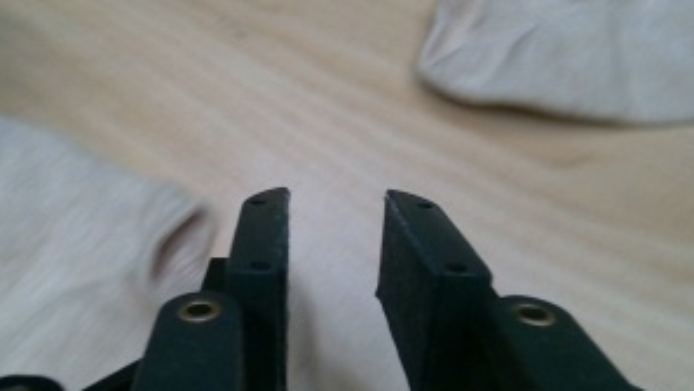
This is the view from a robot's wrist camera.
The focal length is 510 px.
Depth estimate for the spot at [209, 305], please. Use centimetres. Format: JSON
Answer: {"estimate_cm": 7.1}
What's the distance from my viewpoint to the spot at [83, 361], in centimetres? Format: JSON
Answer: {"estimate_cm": 12.5}
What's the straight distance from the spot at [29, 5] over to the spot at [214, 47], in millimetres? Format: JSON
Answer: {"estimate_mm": 91}
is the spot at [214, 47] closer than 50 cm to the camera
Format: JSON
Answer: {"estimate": true}
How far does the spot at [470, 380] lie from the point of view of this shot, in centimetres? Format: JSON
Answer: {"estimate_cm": 8.0}
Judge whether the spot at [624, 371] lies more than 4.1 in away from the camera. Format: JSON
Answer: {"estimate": true}
